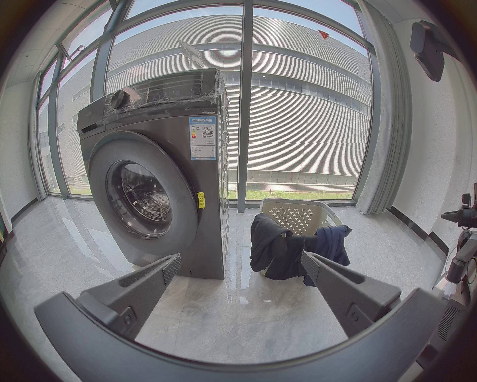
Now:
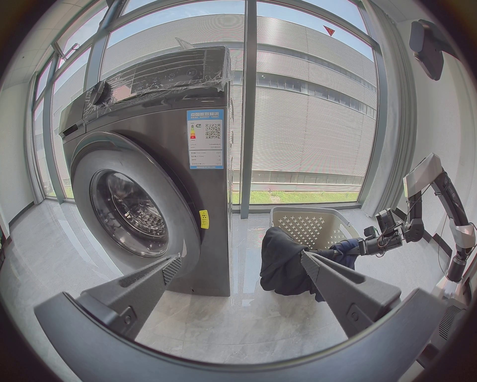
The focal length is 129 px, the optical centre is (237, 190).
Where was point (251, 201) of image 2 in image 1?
[249, 198]
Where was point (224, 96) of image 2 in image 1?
[215, 107]
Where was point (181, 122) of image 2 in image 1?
[185, 125]
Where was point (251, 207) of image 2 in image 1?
[247, 202]
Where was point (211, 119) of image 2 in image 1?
[206, 123]
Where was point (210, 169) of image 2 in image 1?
[205, 160]
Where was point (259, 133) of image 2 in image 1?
[259, 133]
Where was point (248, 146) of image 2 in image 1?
[244, 145]
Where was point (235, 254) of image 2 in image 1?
[230, 244]
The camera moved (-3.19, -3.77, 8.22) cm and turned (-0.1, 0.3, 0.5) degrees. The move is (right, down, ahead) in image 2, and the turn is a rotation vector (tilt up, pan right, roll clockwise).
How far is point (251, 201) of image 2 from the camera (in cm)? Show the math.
Match in image 1: (249, 198)
Lens distortion: small
With the camera's turn undone = (249, 198) rotated by (0.1, -0.3, -0.5) degrees = (248, 198)
Disparity in x = 248 - 251 = -3 px, too small to triangulate
Depth ~ 121.5 cm
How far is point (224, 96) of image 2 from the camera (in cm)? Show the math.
Match in image 1: (215, 107)
Lens distortion: too large to triangulate
Depth ~ 19.3 cm
